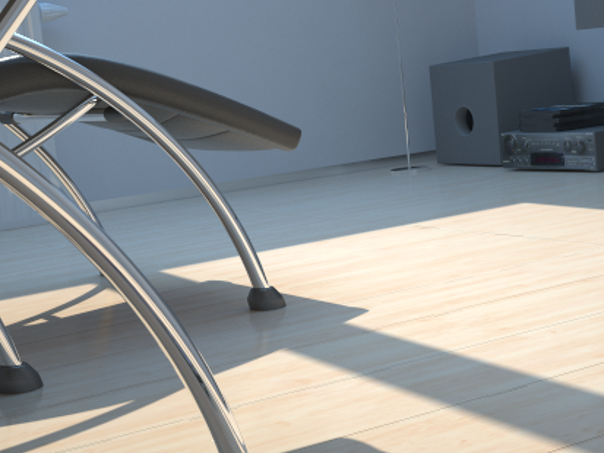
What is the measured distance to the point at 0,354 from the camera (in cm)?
211

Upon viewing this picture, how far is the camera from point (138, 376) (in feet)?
7.02

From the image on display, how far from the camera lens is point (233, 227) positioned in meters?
2.56

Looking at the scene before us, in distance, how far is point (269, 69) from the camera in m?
5.14

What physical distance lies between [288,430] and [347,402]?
138mm

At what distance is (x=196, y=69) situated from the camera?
497cm

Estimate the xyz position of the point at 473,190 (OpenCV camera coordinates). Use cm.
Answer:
(57, -12, 430)

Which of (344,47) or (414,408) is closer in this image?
(414,408)

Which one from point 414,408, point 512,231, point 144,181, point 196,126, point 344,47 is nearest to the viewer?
point 414,408

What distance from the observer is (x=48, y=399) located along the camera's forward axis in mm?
2044

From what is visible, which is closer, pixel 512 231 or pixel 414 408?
pixel 414 408

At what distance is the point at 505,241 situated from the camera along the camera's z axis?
316 centimetres

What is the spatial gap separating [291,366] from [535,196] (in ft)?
6.69

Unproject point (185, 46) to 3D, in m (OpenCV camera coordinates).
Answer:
(-0.45, -0.69, 4.94)

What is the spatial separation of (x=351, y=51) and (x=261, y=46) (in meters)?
0.43

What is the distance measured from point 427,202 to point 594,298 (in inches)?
67.9

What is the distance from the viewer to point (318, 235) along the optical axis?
11.8 ft

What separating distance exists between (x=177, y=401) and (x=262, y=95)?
3.27m

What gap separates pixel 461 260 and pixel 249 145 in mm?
559

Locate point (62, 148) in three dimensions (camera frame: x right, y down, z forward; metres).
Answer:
(-0.87, -0.28, 4.70)

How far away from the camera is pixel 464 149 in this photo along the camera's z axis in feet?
16.9

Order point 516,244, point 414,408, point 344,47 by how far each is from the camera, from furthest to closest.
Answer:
point 344,47, point 516,244, point 414,408

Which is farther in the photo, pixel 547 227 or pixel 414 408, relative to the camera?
pixel 547 227
